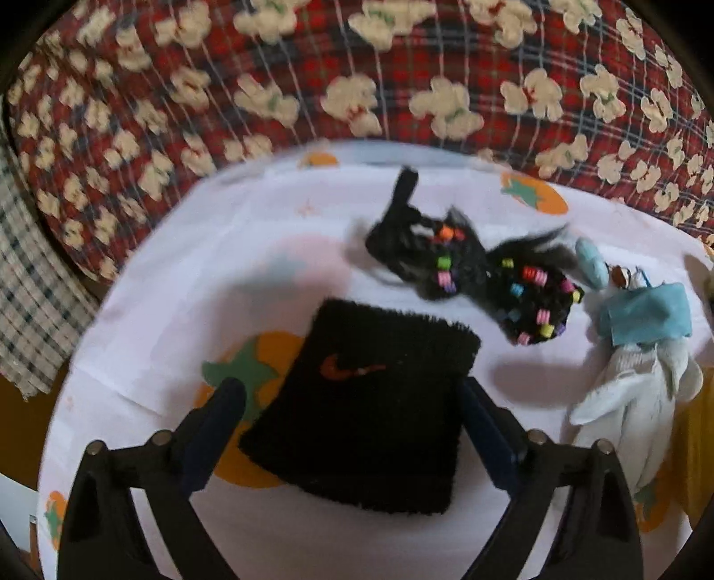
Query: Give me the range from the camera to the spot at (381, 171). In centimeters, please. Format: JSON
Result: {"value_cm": 27.1}
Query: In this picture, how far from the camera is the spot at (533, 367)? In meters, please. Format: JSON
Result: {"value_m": 0.121}
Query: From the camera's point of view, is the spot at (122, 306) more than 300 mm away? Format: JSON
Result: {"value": false}
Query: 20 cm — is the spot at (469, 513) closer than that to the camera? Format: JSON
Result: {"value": true}
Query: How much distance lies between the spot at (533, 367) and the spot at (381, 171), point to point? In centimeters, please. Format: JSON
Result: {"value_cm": 24.3}
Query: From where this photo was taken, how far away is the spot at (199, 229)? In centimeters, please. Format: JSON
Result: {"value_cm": 23.7}
